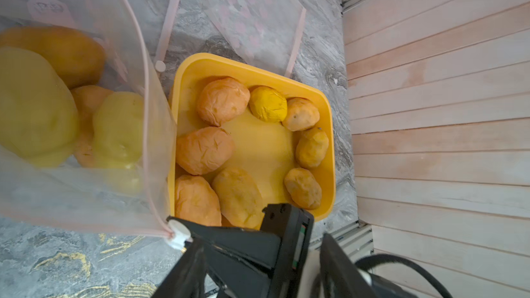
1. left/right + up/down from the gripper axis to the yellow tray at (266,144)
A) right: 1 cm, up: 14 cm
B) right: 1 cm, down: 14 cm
B)
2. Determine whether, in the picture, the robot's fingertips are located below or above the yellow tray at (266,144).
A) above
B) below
B)
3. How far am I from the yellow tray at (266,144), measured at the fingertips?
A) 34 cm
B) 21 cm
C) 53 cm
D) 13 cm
A)
